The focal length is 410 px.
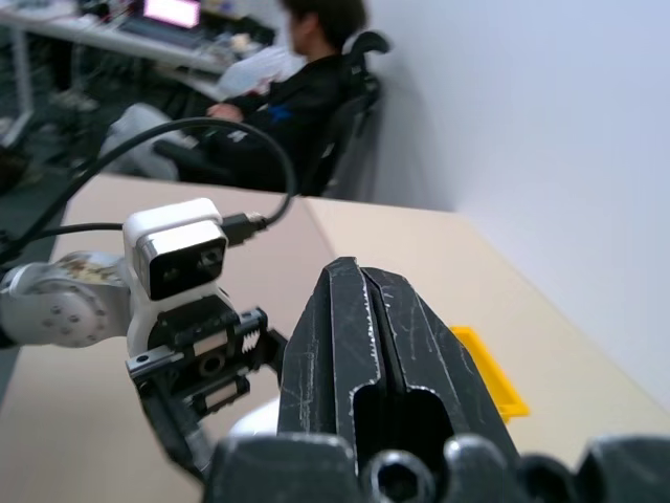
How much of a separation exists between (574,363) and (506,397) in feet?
0.815

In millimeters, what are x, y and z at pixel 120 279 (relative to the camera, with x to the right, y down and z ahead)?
(-140, 20, 276)

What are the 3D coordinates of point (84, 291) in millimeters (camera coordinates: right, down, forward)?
(-164, 28, 273)

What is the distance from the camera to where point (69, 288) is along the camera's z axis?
274mm

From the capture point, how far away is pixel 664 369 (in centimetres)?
56.4

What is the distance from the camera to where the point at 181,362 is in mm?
214

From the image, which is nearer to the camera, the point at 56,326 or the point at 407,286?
the point at 407,286

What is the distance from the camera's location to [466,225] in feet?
2.996

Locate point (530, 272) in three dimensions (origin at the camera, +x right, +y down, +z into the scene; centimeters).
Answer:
(37.7, 4.4, 76.9)

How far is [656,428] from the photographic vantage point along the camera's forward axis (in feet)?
1.708

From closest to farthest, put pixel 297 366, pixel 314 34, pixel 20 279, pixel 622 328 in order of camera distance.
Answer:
pixel 297 366 < pixel 20 279 < pixel 622 328 < pixel 314 34

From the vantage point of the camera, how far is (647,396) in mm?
569

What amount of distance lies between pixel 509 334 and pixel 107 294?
1.788 ft

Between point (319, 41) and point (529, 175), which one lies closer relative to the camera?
point (529, 175)

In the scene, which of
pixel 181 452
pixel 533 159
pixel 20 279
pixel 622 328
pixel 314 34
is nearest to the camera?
pixel 181 452

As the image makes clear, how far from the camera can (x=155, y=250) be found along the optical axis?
201 millimetres

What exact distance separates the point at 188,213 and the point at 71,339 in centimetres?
14.9

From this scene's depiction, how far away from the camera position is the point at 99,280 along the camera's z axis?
27.4 centimetres

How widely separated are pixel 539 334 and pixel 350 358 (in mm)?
664

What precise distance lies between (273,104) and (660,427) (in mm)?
1056

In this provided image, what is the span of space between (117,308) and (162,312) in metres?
0.073

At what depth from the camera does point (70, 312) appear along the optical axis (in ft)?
0.907

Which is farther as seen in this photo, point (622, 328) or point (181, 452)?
point (622, 328)
